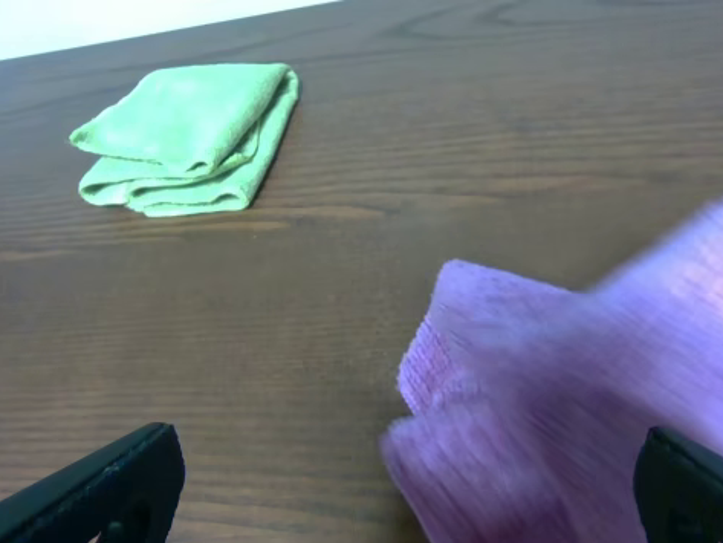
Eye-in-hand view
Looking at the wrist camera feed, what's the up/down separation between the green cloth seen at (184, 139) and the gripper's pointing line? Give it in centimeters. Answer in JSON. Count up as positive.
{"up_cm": 0.4}
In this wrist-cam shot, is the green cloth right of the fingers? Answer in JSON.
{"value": false}
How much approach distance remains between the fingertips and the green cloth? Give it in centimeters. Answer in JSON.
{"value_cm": 29.0}
